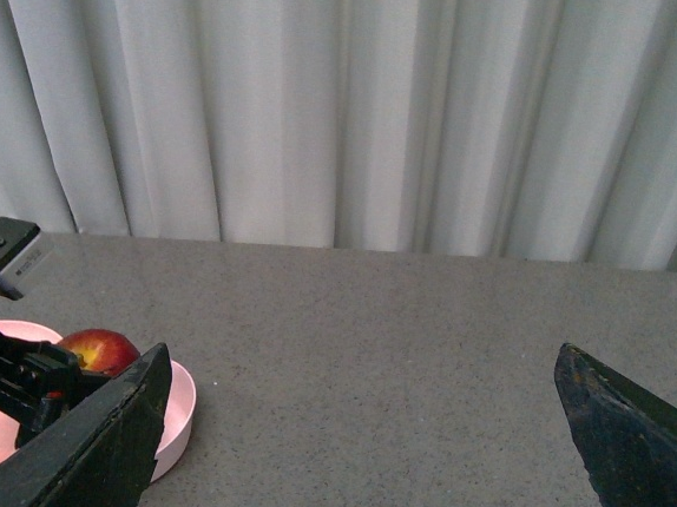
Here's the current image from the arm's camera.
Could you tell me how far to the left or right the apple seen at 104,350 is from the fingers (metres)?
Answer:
From here, 0.172 metres to the left.
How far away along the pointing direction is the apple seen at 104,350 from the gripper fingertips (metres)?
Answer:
0.198 metres.
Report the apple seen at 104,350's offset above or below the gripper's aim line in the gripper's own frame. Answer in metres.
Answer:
Go 0.179 metres down.
